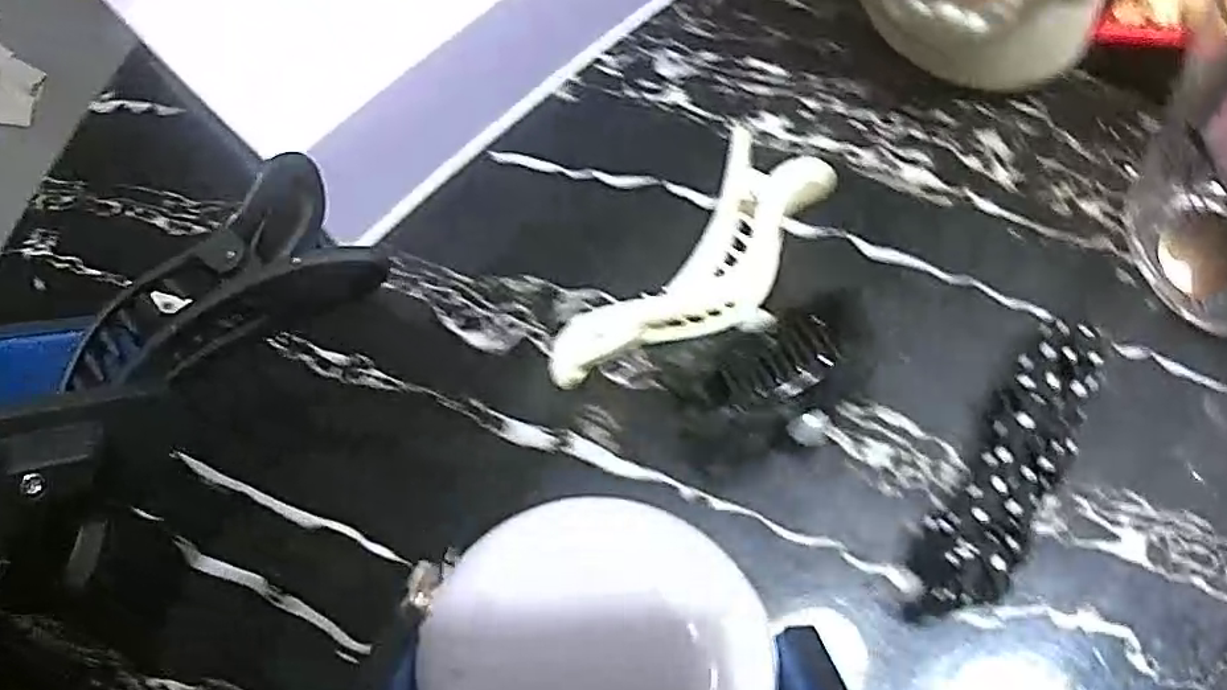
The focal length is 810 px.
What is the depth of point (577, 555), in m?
0.104
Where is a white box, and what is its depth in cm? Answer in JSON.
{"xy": [444, 56], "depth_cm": 25.7}
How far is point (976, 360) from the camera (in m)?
0.240
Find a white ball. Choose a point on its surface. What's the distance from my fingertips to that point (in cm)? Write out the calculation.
Where the fingertips would meet: at (604, 652), depth ≈ 12.9 cm
White ball: at (599, 676), depth ≈ 9.7 cm
Forward = object depth − fingertip depth = 9.7 − 12.9 = -3.2 cm
Right of the fingertips ≈ -0.1 cm
Down from the fingertips ≈ -0.6 cm
Total distance = √(forward² + right² + down²) = √((-3.2)² + (-0.1)² + (-0.6)²) = 3.3 cm
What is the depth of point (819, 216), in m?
0.268
